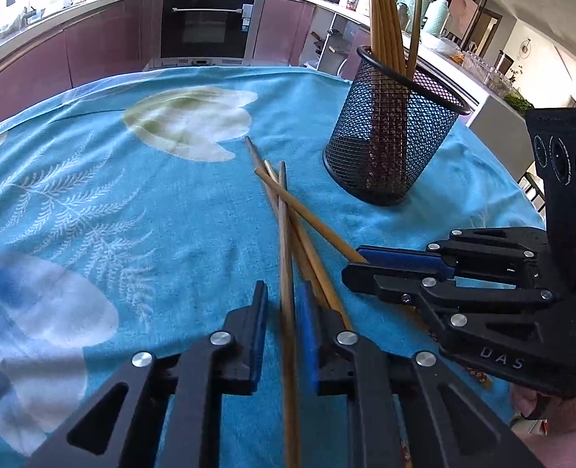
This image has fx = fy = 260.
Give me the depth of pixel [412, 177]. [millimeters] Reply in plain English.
As far as I can tell, pixel [412, 177] is 177 mm from the camera.

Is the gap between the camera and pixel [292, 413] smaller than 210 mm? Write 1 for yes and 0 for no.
1

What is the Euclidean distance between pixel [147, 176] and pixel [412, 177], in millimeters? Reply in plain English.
The direct distance between pixel [147, 176] and pixel [412, 177] works out to 191 mm.

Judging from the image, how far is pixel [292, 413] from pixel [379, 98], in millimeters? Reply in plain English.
Taking depth into account, pixel [292, 413] and pixel [379, 98] are 177 mm apart.

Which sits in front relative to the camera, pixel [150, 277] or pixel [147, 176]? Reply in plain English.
In the comparison between pixel [150, 277] and pixel [147, 176], the closer to the camera is pixel [150, 277].

